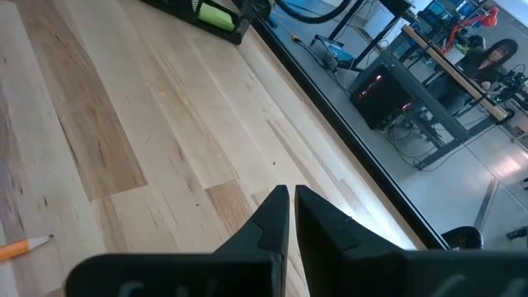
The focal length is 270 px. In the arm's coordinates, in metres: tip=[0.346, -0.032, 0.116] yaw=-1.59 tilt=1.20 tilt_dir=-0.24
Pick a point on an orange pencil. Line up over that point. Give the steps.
Orange pencil: pixel (19, 247)
Going straight down, the gripper lands at: (197, 286)
Error right in the image ~ -0.109 m
Error up in the image ~ 0.003 m
Image right, in the arm's axes = (cos(yaw), sin(yaw)) = (cos(-1.59), sin(-1.59)) = (-0.019, -1.000)
Image up, in the arm's axes = (-sin(yaw), cos(yaw)) = (1.000, -0.019)
Move = error right * image right + error up * image up = -0.109 * (-0.019, -1.000) + 0.003 * (1.000, -0.019) = (0.005, 0.109) m
New position = tip + move = (0.346, -0.032) + (0.005, 0.109) = (0.351, 0.077) m
Length of the move = sqrt(0.005**2 + 0.109**2) = 0.109 m
Lined up before the move (within 0.02 m)? 0.109 >= 0.02, so no
